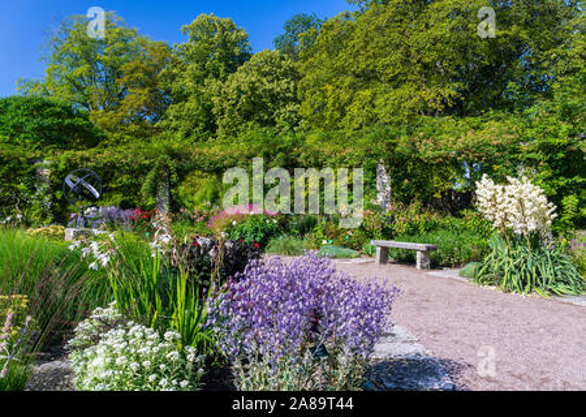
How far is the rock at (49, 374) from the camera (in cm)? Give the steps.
Opposite edges: (25, 387), (72, 387)
Real span ≈ 27.6 cm
Span in the image = 72 − 25 = 47 px
Focal length ≈ 410 px
Distance from the camera = focal length × real span / span in the image = 410 × 27.6 / 47 = 240.8 cm
